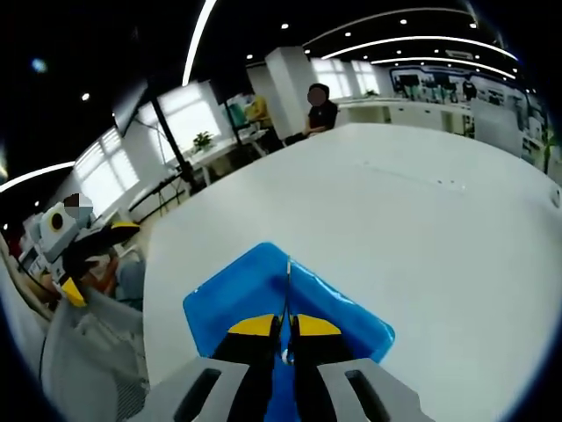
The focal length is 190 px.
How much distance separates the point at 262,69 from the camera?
333.9 cm

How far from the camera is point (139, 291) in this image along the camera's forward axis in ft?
2.061

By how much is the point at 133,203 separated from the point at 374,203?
2.864ft

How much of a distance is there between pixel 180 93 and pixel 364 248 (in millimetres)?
4537

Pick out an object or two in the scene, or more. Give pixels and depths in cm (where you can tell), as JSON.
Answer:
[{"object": "tweezers", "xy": [288, 294]}, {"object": "container", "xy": [210, 321], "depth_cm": 17.7}]

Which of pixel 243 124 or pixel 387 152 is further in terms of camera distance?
pixel 243 124

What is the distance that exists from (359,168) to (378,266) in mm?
299

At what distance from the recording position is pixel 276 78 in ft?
10.036

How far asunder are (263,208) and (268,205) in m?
0.013

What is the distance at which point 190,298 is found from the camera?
0.170 m

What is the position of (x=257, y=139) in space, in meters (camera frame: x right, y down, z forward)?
(-0.312, -1.050, 2.076)

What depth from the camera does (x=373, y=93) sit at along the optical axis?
3.909m

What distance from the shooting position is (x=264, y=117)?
206.9 cm

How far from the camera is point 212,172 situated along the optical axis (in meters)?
2.735

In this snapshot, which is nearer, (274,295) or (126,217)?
(274,295)

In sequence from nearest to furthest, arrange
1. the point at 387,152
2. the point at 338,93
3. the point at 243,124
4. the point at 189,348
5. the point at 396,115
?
the point at 189,348
the point at 387,152
the point at 243,124
the point at 396,115
the point at 338,93

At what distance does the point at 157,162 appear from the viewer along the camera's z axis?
3125 millimetres

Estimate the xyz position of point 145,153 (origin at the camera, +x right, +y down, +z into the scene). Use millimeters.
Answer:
(-2917, -1526, 2906)
